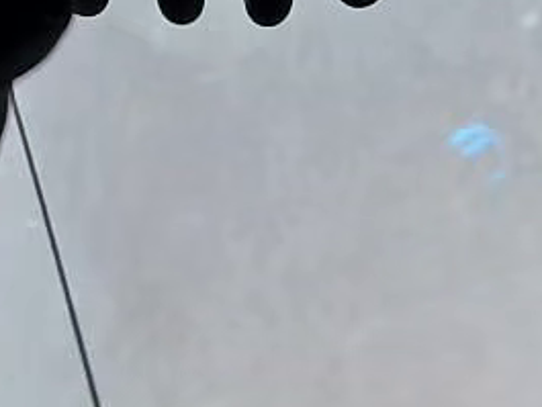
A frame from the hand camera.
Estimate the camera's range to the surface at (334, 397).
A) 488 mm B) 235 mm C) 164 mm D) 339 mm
A
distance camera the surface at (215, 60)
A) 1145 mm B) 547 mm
B
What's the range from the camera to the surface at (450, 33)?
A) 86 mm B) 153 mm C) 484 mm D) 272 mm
C
